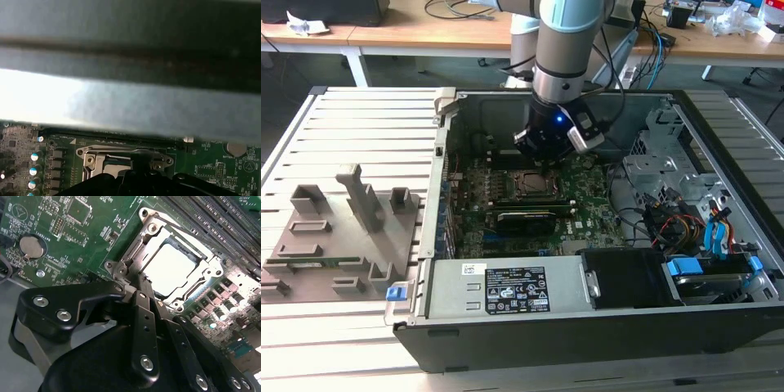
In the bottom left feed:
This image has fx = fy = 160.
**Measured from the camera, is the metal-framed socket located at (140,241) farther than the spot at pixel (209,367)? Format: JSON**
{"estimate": true}

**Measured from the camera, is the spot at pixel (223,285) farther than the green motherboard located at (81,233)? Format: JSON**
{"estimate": true}

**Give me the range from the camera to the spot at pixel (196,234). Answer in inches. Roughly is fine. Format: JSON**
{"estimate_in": 6}

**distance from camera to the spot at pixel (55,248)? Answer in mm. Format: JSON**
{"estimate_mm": 149}

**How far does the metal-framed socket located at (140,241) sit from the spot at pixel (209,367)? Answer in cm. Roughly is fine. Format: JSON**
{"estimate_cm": 11}

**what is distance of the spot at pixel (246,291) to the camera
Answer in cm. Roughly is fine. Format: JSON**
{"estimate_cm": 18}

